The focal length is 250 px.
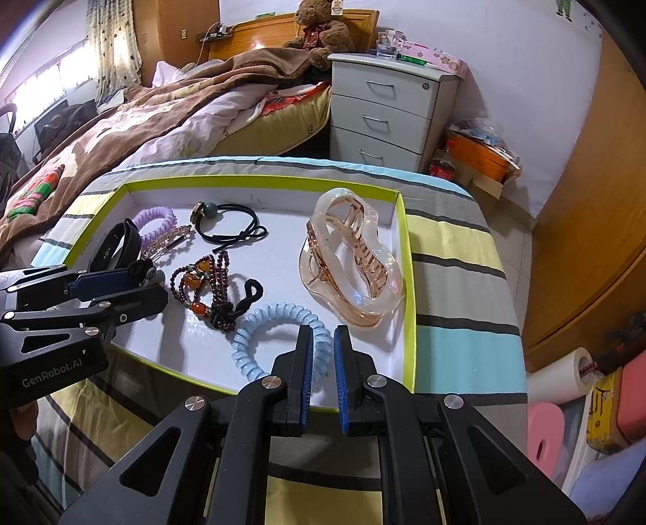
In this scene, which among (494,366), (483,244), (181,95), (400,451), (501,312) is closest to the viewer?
(400,451)

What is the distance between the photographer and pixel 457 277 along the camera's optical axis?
0.169 m

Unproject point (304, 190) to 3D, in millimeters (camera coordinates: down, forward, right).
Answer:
(-63, 189, -13)

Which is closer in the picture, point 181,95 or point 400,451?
point 400,451

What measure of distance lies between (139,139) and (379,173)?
672mm

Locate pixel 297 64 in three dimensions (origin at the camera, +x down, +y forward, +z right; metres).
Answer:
(-0.855, 0.760, -0.099)

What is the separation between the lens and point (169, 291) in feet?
0.508

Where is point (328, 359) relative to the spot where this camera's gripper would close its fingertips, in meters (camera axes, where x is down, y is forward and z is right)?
(0.012, 0.001, 0.003)

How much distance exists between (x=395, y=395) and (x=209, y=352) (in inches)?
4.36

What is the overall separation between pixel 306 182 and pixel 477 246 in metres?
0.156

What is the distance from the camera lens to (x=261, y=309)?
14.5 cm

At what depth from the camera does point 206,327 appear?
0.142m

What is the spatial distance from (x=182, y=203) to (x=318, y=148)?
0.962m

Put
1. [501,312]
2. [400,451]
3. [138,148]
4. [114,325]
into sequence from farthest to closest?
1. [138,148]
2. [501,312]
3. [114,325]
4. [400,451]

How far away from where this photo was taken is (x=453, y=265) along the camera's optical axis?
0.176 metres

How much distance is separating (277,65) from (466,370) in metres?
1.100

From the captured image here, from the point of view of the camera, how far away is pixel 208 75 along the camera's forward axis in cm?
85.3

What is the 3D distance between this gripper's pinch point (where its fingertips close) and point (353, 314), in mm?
22

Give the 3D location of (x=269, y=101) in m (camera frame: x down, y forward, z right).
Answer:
(-0.592, 0.708, -0.179)

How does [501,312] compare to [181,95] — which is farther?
[181,95]

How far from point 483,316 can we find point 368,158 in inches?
34.93

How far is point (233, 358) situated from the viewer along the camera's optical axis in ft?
0.420

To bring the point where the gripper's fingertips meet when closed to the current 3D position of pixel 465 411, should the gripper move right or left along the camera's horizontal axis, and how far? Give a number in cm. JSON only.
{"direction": "right", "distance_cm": 4.3}

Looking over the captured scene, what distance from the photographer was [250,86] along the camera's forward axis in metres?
0.639

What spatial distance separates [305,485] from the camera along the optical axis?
3.63 inches

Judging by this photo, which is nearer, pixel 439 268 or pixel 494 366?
pixel 494 366

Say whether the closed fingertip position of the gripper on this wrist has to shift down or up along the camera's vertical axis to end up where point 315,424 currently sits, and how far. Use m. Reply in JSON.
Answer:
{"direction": "down", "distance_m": 0.044}
